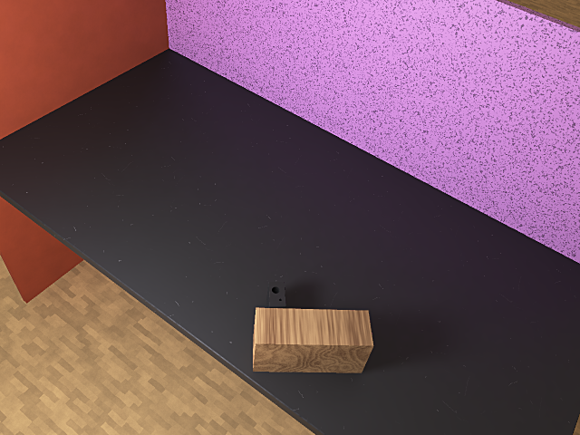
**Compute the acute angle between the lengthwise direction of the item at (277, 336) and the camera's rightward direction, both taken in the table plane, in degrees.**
2 deg

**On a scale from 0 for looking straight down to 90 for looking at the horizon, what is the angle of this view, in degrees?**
42 deg

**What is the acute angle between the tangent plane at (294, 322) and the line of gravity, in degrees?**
90 deg

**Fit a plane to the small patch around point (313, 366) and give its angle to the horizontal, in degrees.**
90 deg

